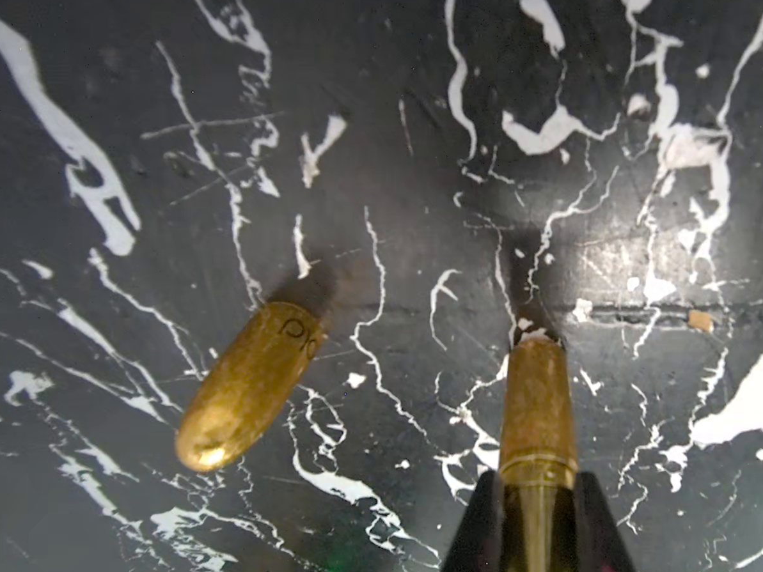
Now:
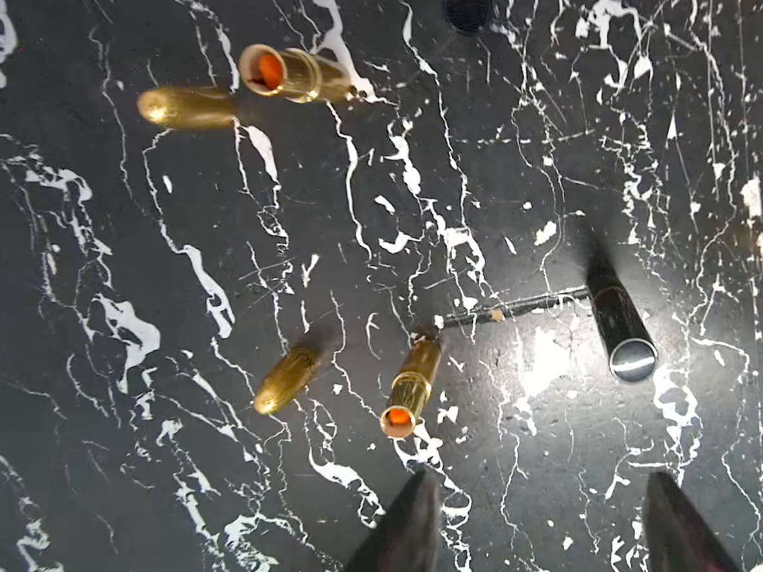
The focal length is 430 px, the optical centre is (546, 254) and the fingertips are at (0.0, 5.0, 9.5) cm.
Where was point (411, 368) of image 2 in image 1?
[545, 444]
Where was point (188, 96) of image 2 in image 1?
out of view
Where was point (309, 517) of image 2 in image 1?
[289, 525]
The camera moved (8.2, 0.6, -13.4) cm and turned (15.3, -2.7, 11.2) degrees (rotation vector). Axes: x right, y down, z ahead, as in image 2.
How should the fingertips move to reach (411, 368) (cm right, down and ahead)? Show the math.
Same point in image 1: (545, 444)
Lens distortion: small
Without the rotation = (545, 444) rotated by (-15.3, 2.7, -11.2) degrees = (623, 598)
Disparity in y = 598 − 368 = 230 px
Pixels from centre = 598 − 254 = 344 px
Depth = (focal length × move down − pixels from centre × move ahead) ÷ disparity = (430 × 0.6 − 344 × (-13.4)) ÷ 230 = (258 − (-4609.6)) ÷ 230 = 4867.6 ÷ 230 = 21.2 cm
Right of the camera ≈ -6.6 cm
Down from the camera ≈ 5.3 cm
Offset = (right, down, depth) − fingertips = (-6.6, 5.3, 21.2) − (0.0, 5.0, 9.5) = (-6.6, 0.3, 11.7) cm
Would closing now pinch that exact spot? no
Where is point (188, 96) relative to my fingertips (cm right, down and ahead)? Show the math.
Same point in image 1: out of view, so can't triangulate
Estimated depth ≈ 18.6 cm
Right of the camera ≈ -15.5 cm
Down from the camera ≈ -6.4 cm
Offset = (right, down, depth) − fingertips = (-15.5, -6.4, 18.6) − (0.0, 5.0, 9.5) = (-15.5, -11.4, 9.1) cm
Would closing now pinch that exact spot? no
